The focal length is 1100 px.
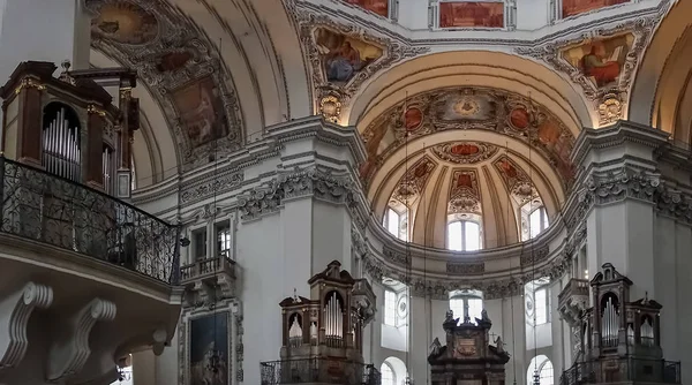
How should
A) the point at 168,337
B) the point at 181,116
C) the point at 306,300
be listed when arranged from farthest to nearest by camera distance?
1. the point at 181,116
2. the point at 306,300
3. the point at 168,337

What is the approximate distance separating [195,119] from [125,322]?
16.0 metres

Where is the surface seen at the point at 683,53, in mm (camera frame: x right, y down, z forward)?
(7899, -3254, 25656)

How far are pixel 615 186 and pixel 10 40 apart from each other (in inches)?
619

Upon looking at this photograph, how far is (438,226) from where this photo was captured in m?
35.8

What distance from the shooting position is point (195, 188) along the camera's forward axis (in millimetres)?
27203

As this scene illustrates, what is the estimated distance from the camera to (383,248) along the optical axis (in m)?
33.1

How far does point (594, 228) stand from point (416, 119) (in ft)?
24.5

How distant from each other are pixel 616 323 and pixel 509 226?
11901mm

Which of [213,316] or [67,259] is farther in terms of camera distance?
[213,316]

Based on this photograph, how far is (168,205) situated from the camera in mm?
27703

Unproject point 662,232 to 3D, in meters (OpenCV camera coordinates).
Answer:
(7.22, 0.91, 25.00)

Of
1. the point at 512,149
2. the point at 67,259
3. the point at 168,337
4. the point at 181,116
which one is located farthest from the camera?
the point at 512,149

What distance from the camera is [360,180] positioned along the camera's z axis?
2805 centimetres

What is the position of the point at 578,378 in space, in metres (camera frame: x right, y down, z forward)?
(5.27, 4.22, 24.84)

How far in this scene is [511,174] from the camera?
34719 mm

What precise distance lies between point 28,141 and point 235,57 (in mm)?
14838

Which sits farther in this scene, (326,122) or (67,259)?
(326,122)

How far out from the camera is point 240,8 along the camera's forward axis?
24844mm

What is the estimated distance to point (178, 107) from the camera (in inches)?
1083

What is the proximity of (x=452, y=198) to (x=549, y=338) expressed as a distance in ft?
19.1

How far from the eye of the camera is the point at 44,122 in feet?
38.5
